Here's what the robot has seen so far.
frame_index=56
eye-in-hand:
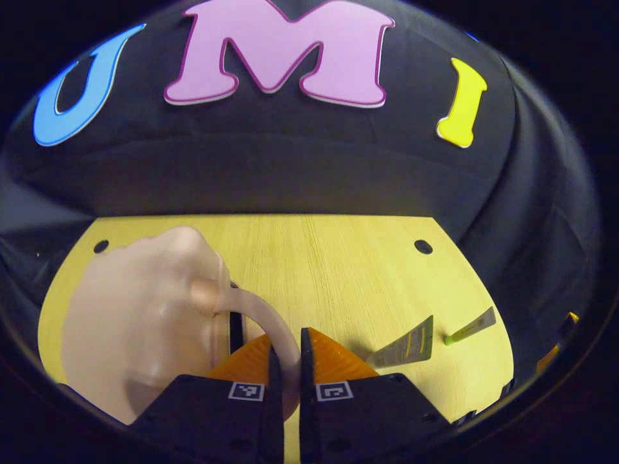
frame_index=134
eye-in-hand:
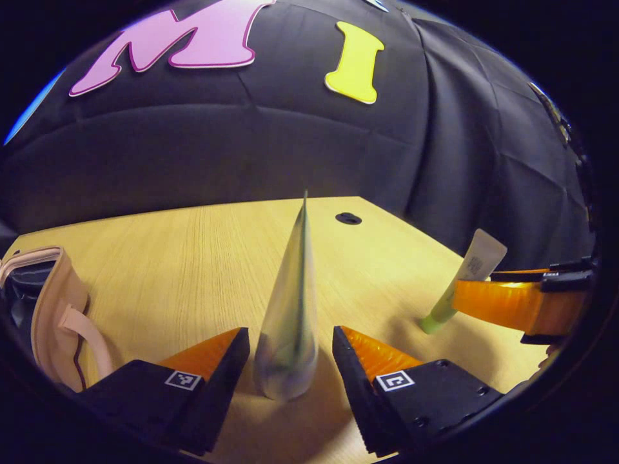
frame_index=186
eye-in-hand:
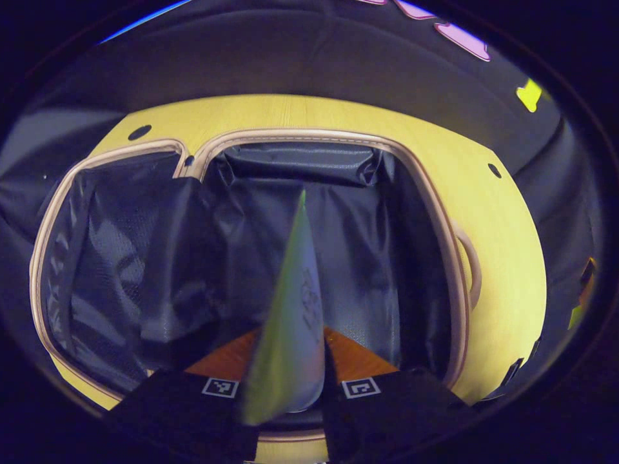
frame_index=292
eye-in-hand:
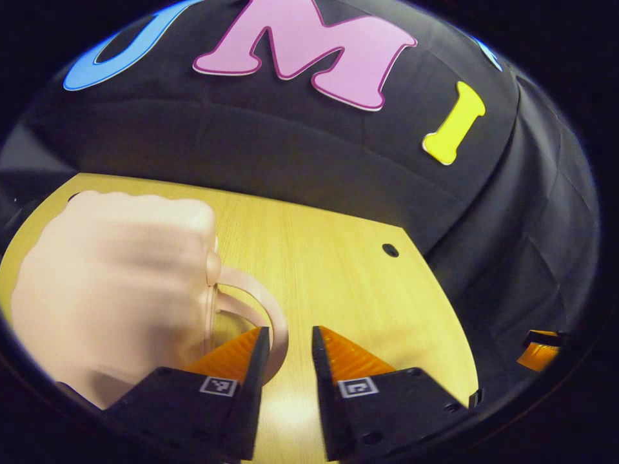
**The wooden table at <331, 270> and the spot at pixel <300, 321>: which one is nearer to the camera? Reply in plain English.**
Looking at the wooden table at <331, 270> and the spot at pixel <300, 321>, the camera sits closer to the spot at pixel <300, 321>.

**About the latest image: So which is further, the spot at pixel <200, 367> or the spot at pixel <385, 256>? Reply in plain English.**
Of the spot at pixel <200, 367> and the spot at pixel <385, 256>, the one with the larger depth is the spot at pixel <385, 256>.

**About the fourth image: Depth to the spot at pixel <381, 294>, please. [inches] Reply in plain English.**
The spot at pixel <381, 294> has a depth from the camera of 16.7 inches.

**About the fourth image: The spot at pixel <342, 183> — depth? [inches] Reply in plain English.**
The z-distance from the camera to the spot at pixel <342, 183> is 21.4 inches.

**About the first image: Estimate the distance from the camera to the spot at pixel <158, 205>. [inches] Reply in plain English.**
Relative to the camera, the spot at pixel <158, 205> sits at a depth of 15.8 inches.

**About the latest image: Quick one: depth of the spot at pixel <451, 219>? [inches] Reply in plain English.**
The spot at pixel <451, 219> has a depth from the camera of 27.8 inches.

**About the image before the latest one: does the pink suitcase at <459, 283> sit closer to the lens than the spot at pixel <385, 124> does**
yes

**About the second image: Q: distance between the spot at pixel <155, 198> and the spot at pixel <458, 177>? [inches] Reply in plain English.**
The actual distance between the spot at pixel <155, 198> and the spot at pixel <458, 177> is close to 31.4 inches.

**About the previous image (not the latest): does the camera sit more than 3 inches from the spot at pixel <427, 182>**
yes

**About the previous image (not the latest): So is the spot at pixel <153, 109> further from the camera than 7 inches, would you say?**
yes

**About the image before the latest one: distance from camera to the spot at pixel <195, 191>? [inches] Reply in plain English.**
The camera is separated from the spot at pixel <195, 191> by 6.0 inches.

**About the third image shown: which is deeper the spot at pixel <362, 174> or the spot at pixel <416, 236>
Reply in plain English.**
As for the spot at pixel <362, 174> and the spot at pixel <416, 236>, the farther away is the spot at pixel <362, 174>.

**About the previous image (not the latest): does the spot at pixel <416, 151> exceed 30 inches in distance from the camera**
no

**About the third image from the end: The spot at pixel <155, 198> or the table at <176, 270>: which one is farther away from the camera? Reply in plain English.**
From the camera's viewpoint, the farther of the spot at pixel <155, 198> and the table at <176, 270> is the spot at pixel <155, 198>.

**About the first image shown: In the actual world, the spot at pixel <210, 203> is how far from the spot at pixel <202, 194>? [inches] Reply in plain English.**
Measured in 3D, the distance from the spot at pixel <210, 203> to the spot at pixel <202, 194> is 1.4 inches.

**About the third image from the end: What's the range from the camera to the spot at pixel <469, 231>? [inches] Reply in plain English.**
The spot at pixel <469, 231> has a depth from the camera of 19.7 inches.

